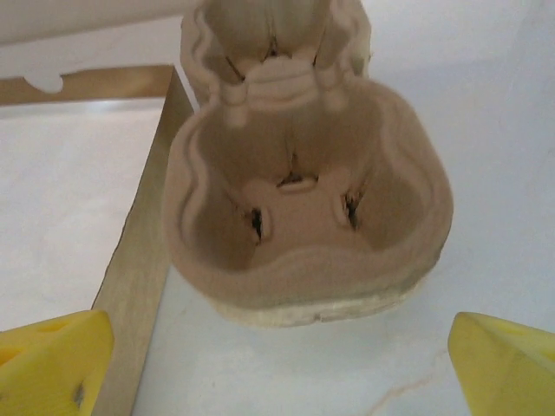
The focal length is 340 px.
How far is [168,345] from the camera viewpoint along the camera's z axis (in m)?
0.17

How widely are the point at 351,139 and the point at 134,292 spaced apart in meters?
0.12

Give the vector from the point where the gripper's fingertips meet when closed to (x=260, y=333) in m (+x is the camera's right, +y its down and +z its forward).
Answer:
(-0.009, 0.029, 0.077)

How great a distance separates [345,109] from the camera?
0.15 meters

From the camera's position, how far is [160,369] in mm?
167

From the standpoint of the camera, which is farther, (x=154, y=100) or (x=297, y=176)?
(x=154, y=100)

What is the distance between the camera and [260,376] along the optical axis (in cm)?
15.9

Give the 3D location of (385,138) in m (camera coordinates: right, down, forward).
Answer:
(0.042, -0.027, 0.130)

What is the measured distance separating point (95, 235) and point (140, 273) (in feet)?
0.16

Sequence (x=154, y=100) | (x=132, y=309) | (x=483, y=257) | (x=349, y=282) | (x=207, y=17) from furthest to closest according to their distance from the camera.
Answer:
1. (x=154, y=100)
2. (x=207, y=17)
3. (x=483, y=257)
4. (x=132, y=309)
5. (x=349, y=282)

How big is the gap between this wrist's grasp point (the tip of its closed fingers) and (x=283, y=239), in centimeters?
6.0

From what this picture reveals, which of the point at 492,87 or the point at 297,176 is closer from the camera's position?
the point at 297,176

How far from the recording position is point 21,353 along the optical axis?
70 mm

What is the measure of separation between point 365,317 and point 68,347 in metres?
0.13

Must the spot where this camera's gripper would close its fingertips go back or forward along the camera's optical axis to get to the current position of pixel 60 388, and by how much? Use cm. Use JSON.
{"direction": "back", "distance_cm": 2.0}

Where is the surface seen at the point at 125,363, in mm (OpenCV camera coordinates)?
(-65, 67, 145)

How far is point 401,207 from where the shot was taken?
0.12 metres

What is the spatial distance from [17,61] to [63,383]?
0.45 meters

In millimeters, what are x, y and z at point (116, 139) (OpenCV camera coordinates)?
(-107, -46, 229)

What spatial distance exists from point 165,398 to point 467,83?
0.932ft

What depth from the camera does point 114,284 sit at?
0.466 feet

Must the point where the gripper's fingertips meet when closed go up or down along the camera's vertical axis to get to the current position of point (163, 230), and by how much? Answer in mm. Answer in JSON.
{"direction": "up", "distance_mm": 26}

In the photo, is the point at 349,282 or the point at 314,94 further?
the point at 314,94

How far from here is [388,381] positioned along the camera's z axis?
150 mm

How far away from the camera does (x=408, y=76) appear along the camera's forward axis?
268 mm

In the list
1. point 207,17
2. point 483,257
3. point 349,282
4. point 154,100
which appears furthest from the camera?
point 154,100
